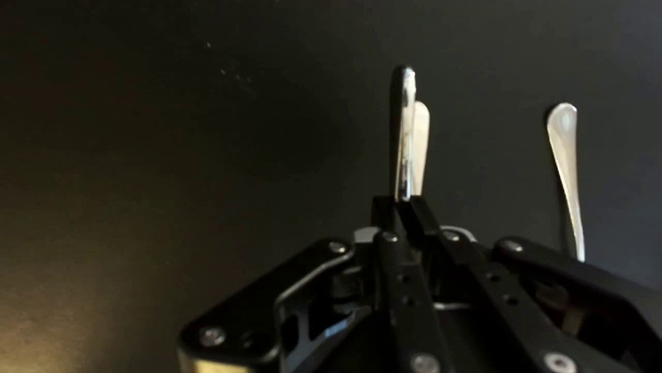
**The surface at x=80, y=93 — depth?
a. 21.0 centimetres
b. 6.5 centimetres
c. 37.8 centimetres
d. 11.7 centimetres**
a

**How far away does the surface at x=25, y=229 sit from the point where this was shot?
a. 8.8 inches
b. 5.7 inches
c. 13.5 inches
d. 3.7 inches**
a

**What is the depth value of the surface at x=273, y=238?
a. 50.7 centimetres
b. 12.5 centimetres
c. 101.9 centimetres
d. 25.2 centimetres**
d

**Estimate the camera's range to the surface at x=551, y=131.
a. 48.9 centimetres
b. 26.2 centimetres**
b

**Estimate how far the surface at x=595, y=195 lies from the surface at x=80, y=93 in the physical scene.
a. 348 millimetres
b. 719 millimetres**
a

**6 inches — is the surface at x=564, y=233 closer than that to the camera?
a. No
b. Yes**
a

